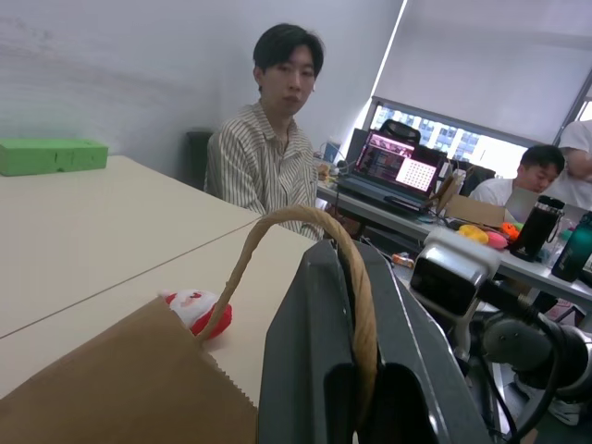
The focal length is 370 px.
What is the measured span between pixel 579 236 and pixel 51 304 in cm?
125.0

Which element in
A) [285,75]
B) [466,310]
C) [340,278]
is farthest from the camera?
[285,75]

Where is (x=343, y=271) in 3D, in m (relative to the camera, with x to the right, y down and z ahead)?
(0.010, 0.009, 0.072)

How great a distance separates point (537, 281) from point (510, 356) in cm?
91.9

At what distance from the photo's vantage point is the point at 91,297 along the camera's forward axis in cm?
39.3

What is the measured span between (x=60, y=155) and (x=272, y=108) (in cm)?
58.1

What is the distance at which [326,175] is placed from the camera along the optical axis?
1.468 metres

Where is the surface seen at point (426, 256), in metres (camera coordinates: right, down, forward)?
(0.091, 0.021, 0.241)

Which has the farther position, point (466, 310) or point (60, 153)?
point (60, 153)

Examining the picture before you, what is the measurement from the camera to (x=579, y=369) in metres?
0.286

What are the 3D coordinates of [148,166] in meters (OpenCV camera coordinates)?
(-0.416, -0.175, 1.070)

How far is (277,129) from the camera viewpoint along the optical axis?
1.132 metres

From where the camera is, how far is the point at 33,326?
330 mm

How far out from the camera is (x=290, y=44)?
0.974 meters

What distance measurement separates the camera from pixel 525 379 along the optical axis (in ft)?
1.030

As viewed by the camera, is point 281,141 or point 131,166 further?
point 281,141

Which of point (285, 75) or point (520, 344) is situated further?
point (285, 75)

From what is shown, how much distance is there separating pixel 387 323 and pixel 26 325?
0.376 meters

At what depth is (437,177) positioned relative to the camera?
4.676 ft

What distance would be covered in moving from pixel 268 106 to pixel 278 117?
0.138 feet

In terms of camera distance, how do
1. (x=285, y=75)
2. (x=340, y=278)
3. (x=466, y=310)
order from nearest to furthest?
(x=340, y=278)
(x=466, y=310)
(x=285, y=75)

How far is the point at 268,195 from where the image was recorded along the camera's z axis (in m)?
1.163

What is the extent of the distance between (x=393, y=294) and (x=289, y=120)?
111.6 cm
